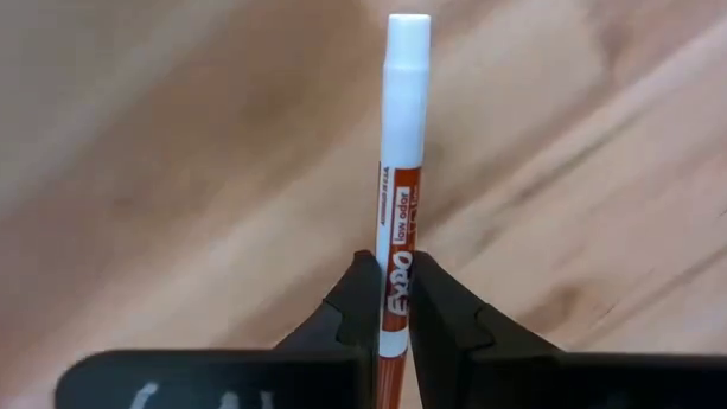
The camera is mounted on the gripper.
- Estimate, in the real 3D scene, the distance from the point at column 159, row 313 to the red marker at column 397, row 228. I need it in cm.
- 8.6 cm
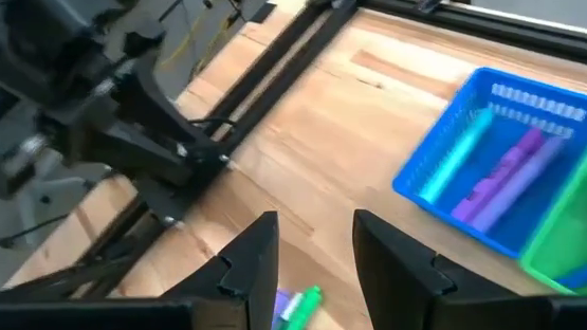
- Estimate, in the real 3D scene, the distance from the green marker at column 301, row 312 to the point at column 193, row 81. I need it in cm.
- 43.8 cm
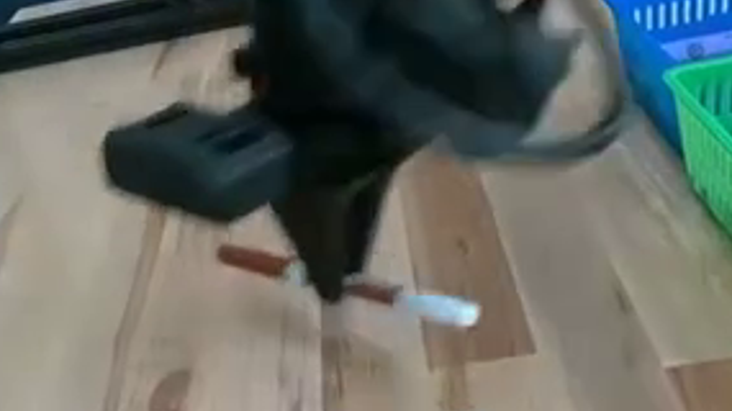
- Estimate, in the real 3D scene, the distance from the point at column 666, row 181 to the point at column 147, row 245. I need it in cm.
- 27.0 cm
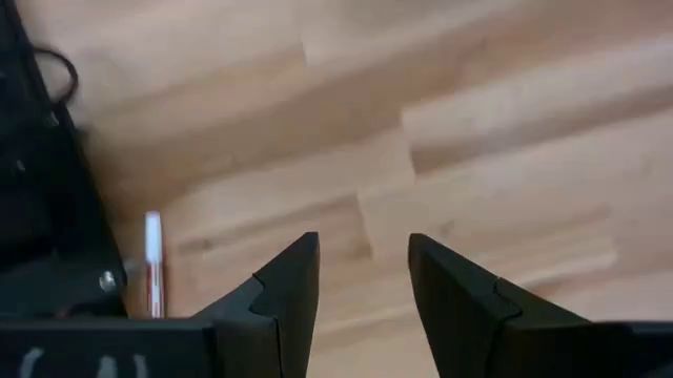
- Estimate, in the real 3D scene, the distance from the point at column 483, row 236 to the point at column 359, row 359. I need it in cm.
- 12.3 cm
